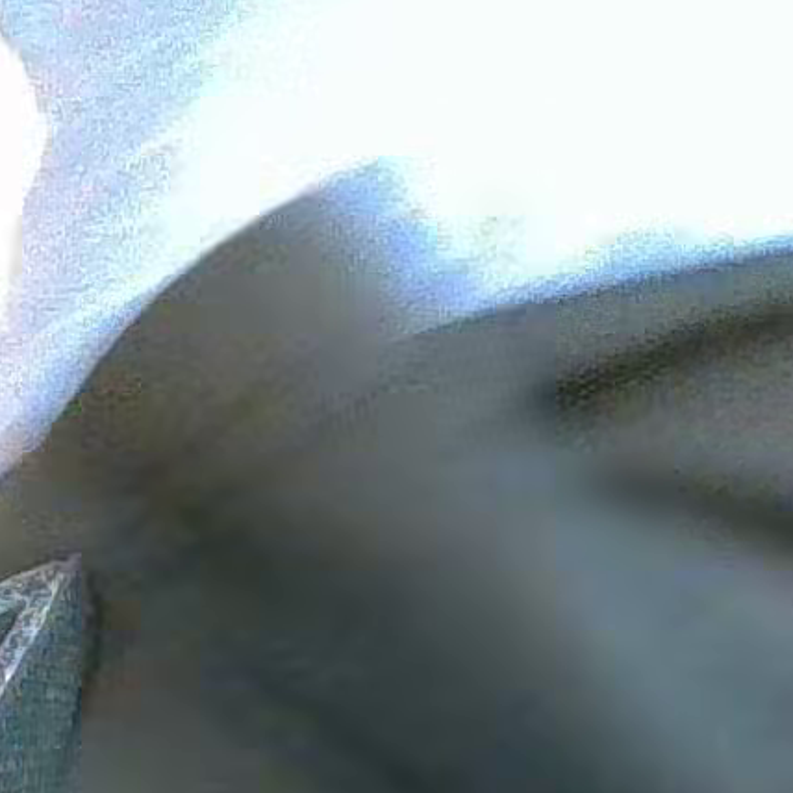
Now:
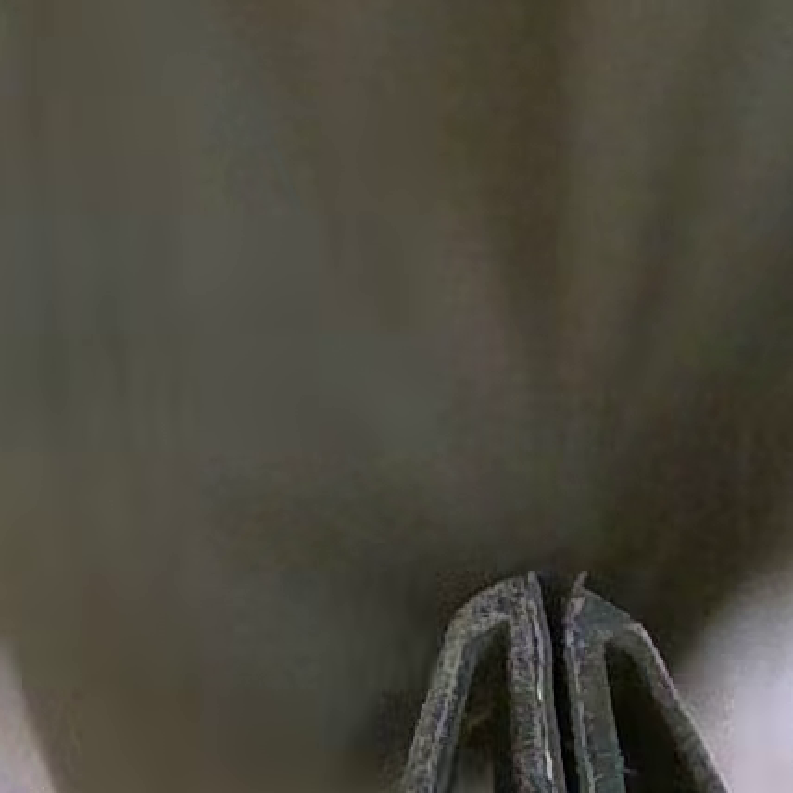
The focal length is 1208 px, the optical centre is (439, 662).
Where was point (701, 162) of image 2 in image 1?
out of view
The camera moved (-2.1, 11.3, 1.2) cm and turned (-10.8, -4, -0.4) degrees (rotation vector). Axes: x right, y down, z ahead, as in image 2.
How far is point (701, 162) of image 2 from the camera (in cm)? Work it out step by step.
Match in image 1: out of view, so can't triangulate
Depth by eye ≈ 12.3 cm
